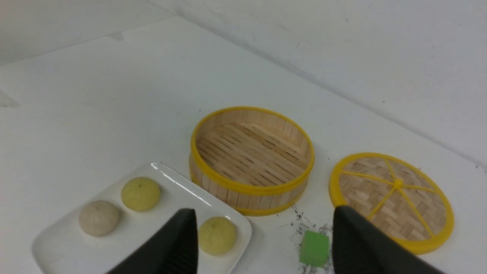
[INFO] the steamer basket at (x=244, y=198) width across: 8.9 inches
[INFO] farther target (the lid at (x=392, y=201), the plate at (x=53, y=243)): The lid
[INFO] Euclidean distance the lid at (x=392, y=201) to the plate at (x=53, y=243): 20.8 inches
